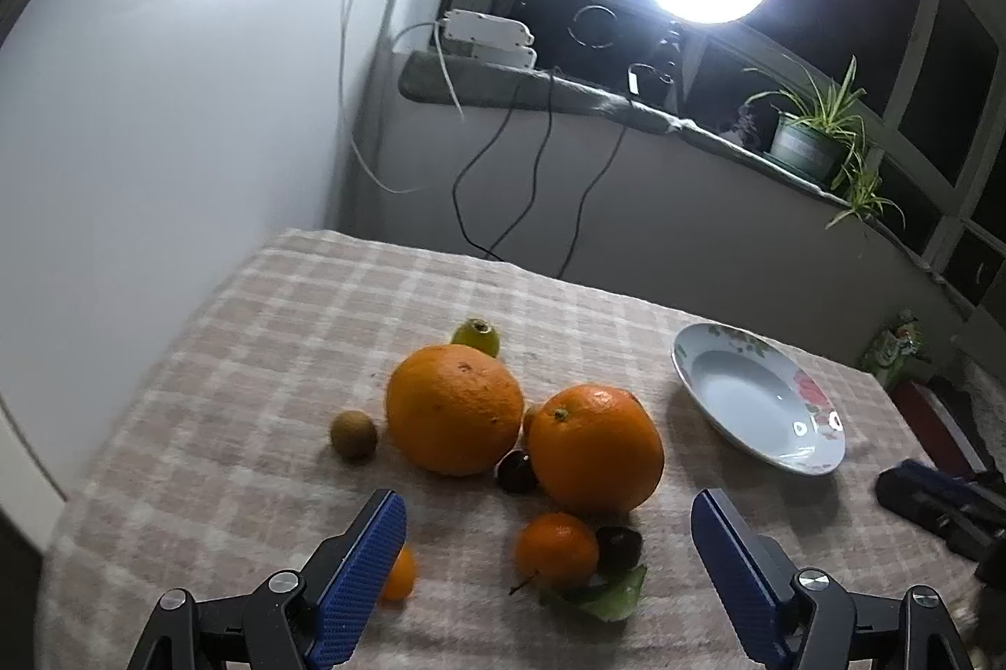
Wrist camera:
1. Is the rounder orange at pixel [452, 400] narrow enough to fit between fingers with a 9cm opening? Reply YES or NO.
YES
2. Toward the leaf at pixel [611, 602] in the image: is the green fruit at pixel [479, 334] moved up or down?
down
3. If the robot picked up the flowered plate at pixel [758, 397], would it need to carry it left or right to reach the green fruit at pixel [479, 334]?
left
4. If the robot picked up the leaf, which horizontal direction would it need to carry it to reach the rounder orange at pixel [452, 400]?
left
